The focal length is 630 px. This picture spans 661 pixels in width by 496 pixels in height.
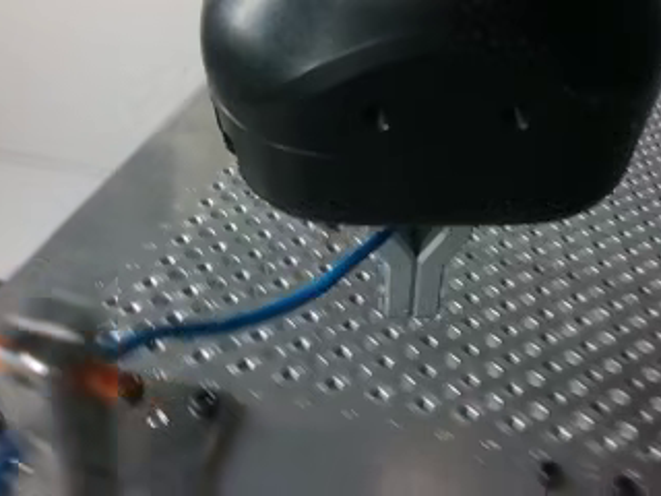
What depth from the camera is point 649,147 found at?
1.713 feet

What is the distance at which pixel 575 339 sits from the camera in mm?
316

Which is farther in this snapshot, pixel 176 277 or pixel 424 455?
pixel 176 277

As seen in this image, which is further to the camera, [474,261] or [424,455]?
[474,261]

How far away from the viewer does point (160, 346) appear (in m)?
0.28

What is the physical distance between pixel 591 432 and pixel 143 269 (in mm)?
226

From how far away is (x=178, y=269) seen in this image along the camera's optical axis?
0.32 metres

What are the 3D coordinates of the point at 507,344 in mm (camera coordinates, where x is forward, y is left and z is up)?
(308, -88, -48)

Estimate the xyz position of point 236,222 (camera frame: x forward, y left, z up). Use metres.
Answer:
(0.364, 0.054, 0.015)

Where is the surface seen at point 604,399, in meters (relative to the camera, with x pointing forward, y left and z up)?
(0.285, -0.127, -0.071)

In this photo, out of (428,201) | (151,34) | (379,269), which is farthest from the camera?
(151,34)

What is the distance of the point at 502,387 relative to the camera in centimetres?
28.4

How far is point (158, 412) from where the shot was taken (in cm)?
24.8

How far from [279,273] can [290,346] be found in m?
0.05

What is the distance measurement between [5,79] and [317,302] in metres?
1.47

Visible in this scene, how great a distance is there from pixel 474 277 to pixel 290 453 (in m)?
0.16

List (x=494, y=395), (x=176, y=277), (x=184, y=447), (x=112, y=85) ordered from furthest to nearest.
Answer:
(x=112, y=85)
(x=176, y=277)
(x=494, y=395)
(x=184, y=447)

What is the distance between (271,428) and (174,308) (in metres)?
0.08

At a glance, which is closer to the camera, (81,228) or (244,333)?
(244,333)

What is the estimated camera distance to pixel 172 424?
24.4cm

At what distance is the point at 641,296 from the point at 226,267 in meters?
0.23

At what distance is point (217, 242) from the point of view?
34.7 centimetres

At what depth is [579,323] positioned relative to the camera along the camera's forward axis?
33.0 centimetres
